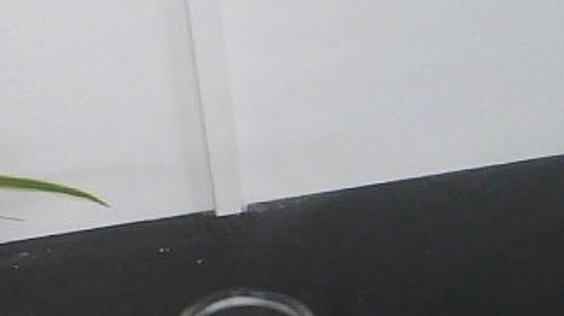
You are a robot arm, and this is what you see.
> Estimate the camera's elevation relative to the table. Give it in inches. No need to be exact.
16
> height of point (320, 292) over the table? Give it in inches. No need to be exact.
0
